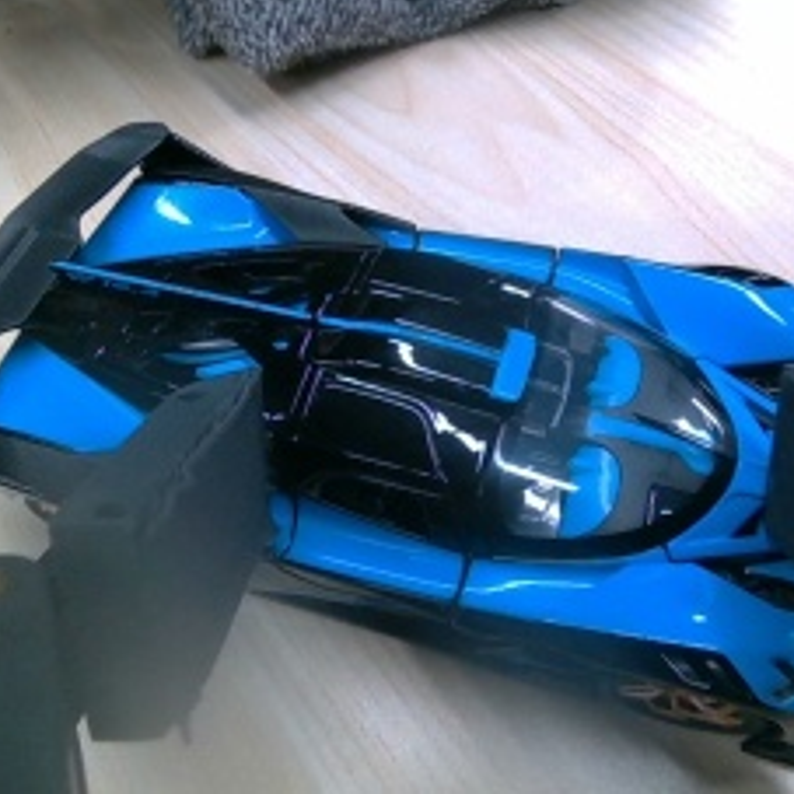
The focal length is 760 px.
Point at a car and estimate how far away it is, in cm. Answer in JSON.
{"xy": [519, 386], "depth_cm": 10.1}
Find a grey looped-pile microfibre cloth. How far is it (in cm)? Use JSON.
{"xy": [285, 12], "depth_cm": 18.5}
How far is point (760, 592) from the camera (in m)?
0.097
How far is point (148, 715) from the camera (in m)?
0.065
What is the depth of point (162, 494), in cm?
6.5
